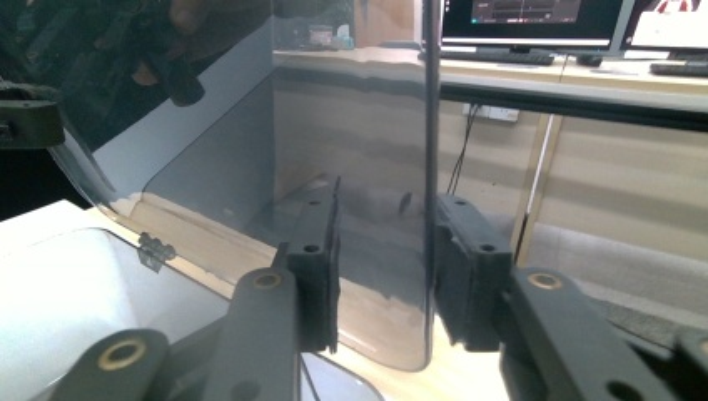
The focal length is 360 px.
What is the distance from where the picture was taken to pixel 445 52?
1444 millimetres

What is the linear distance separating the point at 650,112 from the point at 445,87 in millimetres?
406

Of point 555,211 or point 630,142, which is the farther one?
point 555,211

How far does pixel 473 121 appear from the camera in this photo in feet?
3.938

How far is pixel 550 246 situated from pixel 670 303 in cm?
41.2

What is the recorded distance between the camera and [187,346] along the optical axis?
6.2 centimetres

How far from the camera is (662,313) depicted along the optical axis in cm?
122.6

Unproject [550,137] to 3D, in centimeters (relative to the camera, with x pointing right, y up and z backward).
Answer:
(61.4, 19.3, -112.6)

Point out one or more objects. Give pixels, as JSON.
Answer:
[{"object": "lid", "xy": [351, 126]}]

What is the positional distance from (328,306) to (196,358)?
0.028m

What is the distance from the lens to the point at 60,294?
0.750 feet

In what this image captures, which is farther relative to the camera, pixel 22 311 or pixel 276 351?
pixel 22 311

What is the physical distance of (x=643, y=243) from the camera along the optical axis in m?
1.121

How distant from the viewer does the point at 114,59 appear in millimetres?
177

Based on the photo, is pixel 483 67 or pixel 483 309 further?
pixel 483 67

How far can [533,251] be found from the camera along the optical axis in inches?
53.78

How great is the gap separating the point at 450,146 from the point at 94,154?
1.182 m

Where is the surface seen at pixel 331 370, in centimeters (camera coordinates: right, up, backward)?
(-0.8, -6.3, -13.4)
